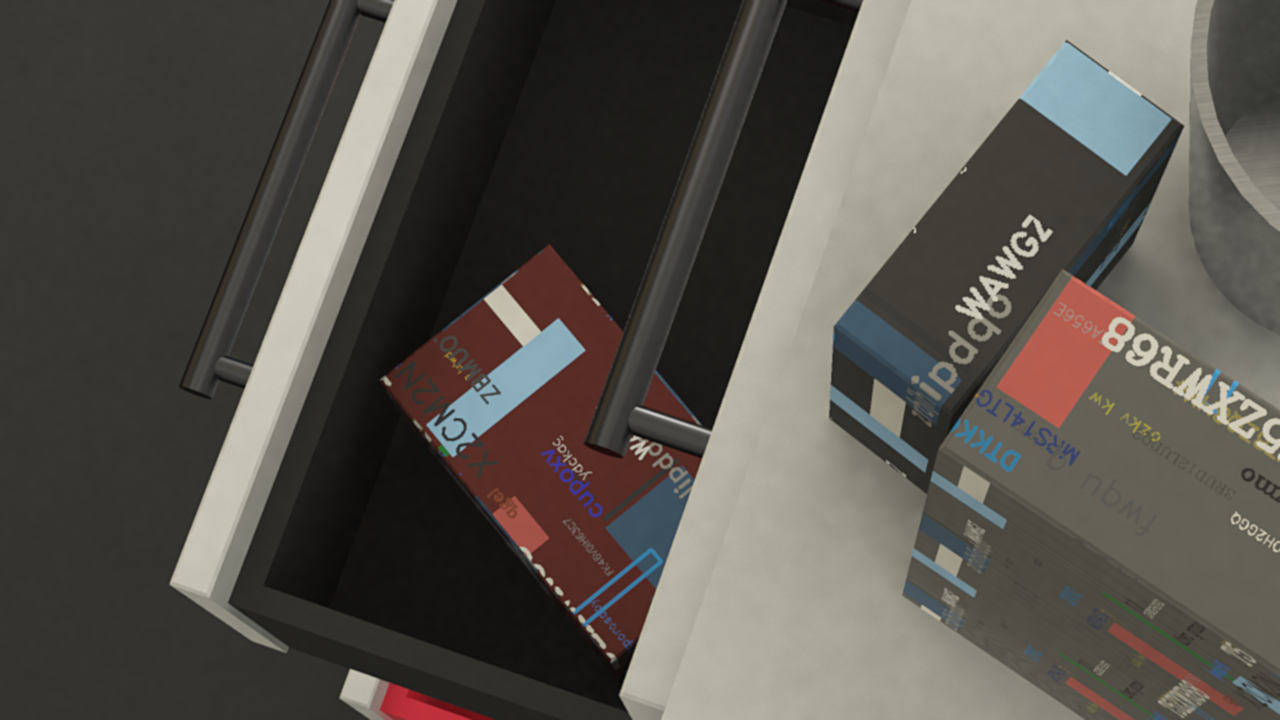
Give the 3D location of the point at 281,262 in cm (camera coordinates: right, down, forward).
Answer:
(-15.8, -4.3, 127.4)

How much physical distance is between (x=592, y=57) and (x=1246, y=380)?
1.227ft

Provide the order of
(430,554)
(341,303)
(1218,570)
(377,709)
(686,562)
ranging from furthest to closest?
(377,709) → (430,554) → (341,303) → (686,562) → (1218,570)

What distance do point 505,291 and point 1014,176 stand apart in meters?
0.335

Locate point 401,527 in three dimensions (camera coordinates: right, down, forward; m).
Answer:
(-0.077, 0.054, 0.934)

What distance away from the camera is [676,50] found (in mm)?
965

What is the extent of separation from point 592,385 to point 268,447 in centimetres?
10.6

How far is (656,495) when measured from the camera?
0.859m

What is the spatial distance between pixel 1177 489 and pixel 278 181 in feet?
1.565

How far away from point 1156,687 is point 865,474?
120 mm

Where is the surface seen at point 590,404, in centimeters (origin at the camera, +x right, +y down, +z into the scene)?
(-1.5, 1.3, 86.7)

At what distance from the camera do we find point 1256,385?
25.21 inches

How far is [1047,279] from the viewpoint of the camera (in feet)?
1.823

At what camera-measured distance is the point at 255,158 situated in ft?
4.218

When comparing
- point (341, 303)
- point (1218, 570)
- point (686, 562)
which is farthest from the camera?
point (341, 303)

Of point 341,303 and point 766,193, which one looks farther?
point 766,193

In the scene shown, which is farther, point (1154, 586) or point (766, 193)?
point (766, 193)

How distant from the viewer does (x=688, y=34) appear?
966 millimetres

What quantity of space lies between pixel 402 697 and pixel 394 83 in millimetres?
346

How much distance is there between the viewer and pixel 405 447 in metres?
0.940

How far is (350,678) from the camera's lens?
3.571 feet

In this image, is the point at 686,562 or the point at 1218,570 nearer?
the point at 1218,570

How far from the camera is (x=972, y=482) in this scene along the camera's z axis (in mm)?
476
